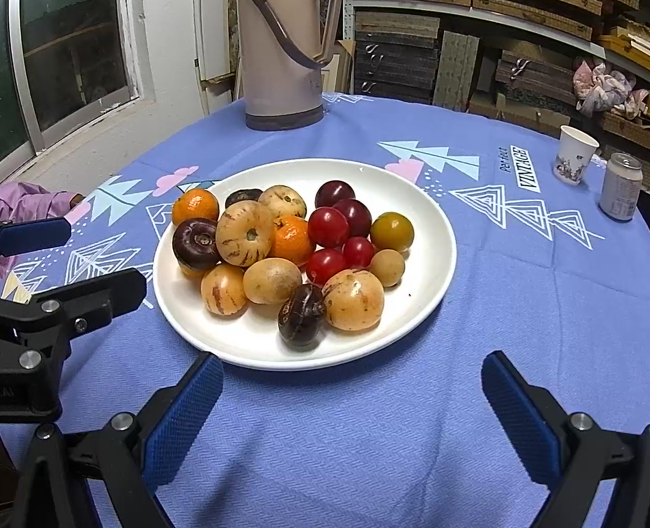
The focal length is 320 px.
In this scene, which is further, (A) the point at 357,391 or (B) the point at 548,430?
(A) the point at 357,391

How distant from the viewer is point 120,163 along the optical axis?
1156mm

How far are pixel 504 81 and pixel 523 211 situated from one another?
111.9cm

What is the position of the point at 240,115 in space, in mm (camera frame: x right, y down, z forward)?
(-189, -321, 620)

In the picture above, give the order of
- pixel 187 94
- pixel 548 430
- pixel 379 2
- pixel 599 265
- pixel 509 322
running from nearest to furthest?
pixel 548 430
pixel 509 322
pixel 599 265
pixel 379 2
pixel 187 94

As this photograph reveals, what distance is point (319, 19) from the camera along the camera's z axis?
452mm

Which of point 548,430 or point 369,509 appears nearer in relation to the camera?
point 548,430

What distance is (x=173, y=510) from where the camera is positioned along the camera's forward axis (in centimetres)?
13.1

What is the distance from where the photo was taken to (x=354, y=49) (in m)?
1.221

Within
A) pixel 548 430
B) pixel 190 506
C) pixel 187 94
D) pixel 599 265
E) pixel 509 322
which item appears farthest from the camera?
pixel 187 94

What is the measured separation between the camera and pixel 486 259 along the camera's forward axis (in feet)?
0.900

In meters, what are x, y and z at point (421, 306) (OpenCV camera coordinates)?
(0.065, 0.028, 0.205)

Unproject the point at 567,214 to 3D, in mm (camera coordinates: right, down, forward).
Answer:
(319, -67, 325)

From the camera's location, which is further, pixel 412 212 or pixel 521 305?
pixel 412 212

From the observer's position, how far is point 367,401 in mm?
187

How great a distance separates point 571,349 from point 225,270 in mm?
282

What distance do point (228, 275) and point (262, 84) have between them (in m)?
0.426

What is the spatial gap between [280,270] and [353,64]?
1.429 m

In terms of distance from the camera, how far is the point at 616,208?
308 mm

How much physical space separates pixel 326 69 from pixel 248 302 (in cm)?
137.1

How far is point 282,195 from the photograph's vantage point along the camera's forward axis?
28.0 centimetres

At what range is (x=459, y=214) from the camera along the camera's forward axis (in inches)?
12.88

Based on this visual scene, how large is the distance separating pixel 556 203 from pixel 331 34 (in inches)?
17.99
